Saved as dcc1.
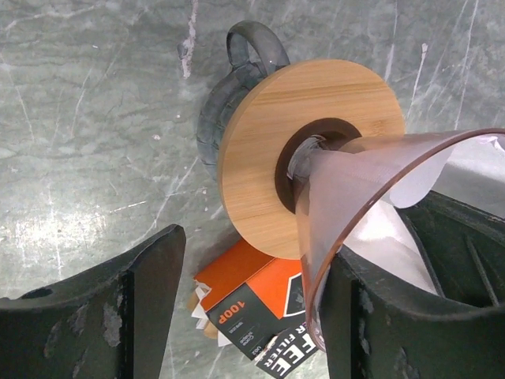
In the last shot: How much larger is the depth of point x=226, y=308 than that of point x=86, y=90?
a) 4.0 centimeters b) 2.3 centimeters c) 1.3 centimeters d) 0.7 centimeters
a) 4.0 centimeters
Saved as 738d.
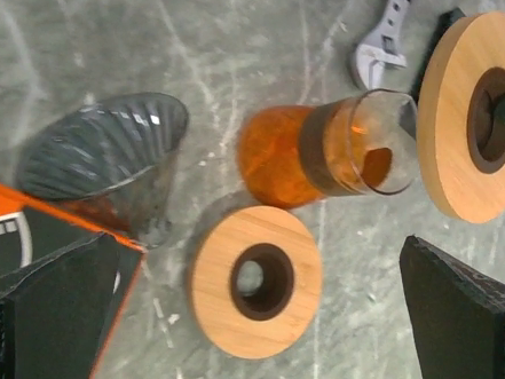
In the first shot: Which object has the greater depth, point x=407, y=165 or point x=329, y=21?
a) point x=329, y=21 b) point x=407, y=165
a) point x=329, y=21
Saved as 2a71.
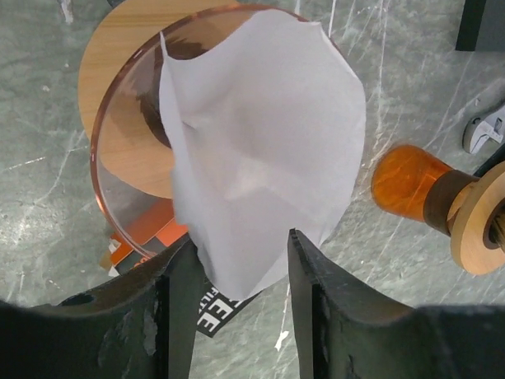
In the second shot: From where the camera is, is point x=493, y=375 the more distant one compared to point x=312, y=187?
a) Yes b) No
b) No
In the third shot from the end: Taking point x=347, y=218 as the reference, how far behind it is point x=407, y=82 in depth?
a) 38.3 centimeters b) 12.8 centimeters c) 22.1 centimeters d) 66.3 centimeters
c) 22.1 centimeters
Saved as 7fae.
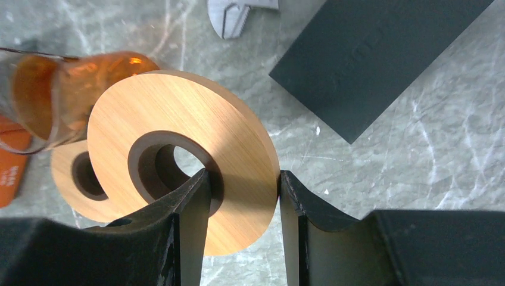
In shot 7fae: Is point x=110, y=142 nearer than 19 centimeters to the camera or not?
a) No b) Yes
b) Yes
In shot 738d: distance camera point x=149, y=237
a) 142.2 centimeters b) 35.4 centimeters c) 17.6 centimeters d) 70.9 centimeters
b) 35.4 centimeters
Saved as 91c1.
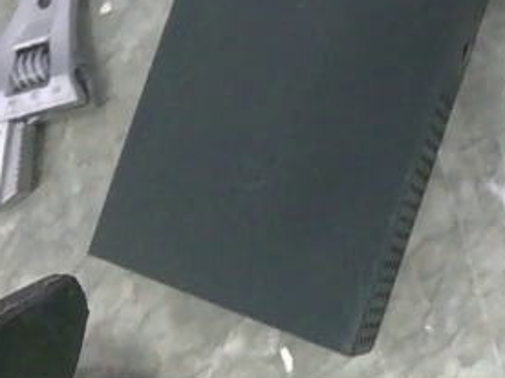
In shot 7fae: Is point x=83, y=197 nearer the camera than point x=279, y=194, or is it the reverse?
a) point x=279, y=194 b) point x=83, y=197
a) point x=279, y=194
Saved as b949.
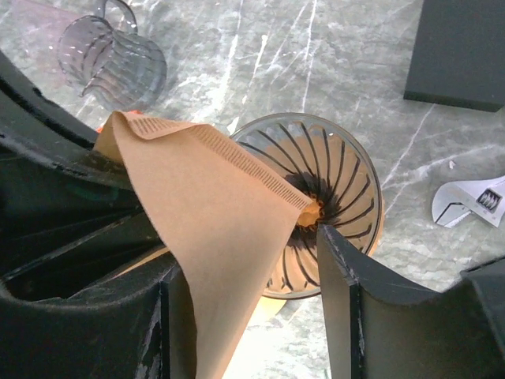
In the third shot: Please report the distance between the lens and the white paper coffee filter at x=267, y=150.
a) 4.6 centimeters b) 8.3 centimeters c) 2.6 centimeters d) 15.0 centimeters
d) 15.0 centimeters
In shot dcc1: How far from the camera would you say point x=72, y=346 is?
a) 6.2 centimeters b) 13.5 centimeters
a) 6.2 centimeters
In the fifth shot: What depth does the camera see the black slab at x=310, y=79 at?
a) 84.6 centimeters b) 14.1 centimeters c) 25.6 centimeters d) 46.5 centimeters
c) 25.6 centimeters
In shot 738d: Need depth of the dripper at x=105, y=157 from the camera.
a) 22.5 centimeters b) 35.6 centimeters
b) 35.6 centimeters
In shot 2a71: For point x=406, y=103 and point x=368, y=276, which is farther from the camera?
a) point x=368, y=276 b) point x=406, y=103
a) point x=368, y=276
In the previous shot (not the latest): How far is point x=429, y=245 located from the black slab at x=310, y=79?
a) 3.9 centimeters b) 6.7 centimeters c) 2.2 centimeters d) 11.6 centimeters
b) 6.7 centimeters
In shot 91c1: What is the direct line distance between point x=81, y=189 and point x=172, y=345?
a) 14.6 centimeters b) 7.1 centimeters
b) 7.1 centimeters
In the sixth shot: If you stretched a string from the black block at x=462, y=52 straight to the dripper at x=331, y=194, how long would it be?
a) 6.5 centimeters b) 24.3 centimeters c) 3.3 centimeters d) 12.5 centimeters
b) 24.3 centimeters
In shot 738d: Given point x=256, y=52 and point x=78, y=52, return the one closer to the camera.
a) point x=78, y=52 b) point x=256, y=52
a) point x=78, y=52
